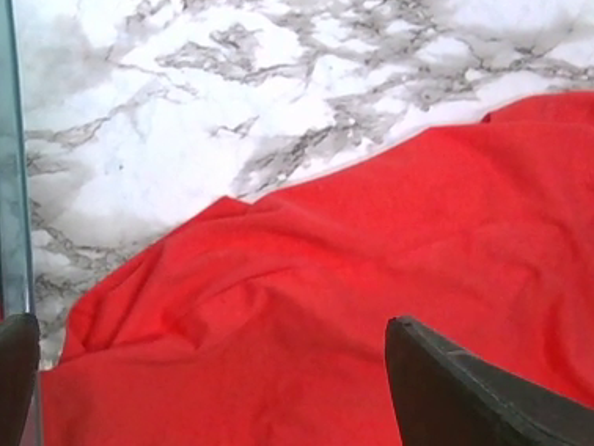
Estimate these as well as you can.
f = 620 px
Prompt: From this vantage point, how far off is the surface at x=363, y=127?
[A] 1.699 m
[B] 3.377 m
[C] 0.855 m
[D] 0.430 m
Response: [D]

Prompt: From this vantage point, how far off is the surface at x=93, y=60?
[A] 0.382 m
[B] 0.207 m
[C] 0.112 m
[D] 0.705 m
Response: [A]

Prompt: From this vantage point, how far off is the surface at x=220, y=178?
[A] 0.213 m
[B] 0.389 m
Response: [B]

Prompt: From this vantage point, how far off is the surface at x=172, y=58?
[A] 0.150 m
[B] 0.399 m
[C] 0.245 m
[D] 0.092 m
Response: [B]

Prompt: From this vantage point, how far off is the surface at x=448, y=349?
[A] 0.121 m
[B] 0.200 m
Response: [A]

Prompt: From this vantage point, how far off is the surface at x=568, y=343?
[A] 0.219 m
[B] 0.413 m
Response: [B]

